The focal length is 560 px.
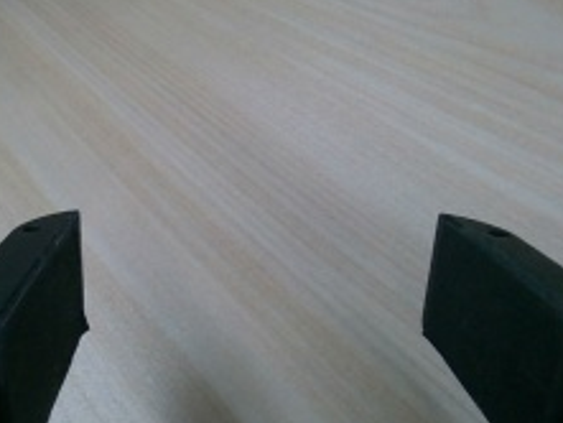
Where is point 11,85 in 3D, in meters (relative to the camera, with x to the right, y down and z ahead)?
(-0.092, -0.043, 0.178)

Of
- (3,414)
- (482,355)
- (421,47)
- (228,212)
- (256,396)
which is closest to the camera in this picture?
(3,414)

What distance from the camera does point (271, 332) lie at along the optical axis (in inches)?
4.87

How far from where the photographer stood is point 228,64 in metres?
0.169

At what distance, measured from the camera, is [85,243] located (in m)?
0.141

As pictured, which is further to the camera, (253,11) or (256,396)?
(253,11)

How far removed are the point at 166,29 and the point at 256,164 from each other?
6.7 cm

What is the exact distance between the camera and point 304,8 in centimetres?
17.8

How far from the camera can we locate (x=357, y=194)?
0.140m

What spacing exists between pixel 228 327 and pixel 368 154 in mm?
57

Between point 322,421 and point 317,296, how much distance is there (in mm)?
27

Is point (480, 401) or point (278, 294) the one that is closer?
point (480, 401)

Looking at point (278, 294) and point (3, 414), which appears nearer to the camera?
point (3, 414)

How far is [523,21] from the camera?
164 mm

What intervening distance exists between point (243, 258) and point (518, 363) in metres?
0.070

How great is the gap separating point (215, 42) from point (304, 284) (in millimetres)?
89

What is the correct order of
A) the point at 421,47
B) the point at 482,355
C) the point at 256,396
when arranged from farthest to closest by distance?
the point at 421,47
the point at 256,396
the point at 482,355

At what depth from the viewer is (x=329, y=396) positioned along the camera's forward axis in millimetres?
116

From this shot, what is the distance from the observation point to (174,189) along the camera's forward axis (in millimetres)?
147

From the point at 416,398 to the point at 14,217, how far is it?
0.113 m

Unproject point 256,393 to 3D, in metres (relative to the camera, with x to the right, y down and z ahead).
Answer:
(-0.006, 0.038, 0.117)

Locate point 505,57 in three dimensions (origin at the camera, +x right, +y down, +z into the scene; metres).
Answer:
(0.059, -0.041, 0.158)

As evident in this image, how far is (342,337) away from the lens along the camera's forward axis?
0.122m
